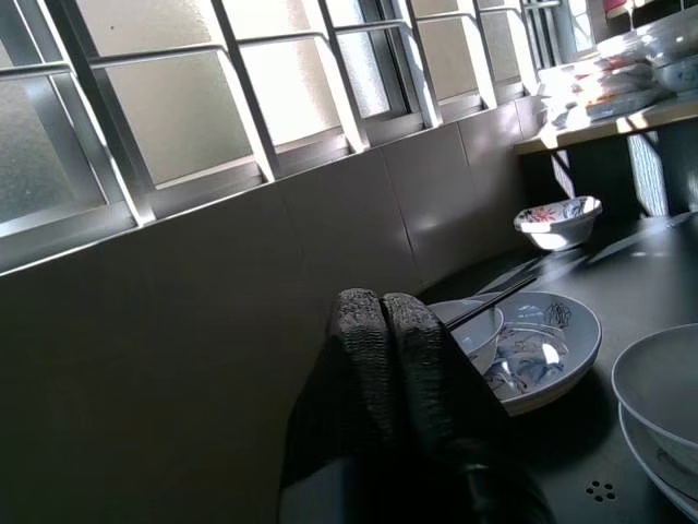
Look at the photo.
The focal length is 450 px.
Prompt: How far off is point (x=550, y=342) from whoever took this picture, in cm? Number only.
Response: 43.9

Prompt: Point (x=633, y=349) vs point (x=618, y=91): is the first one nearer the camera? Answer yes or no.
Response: yes

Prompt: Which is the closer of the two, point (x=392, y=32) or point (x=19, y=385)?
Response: point (x=19, y=385)

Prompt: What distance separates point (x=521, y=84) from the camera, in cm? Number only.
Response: 103.5

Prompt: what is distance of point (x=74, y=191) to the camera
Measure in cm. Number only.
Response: 54.5

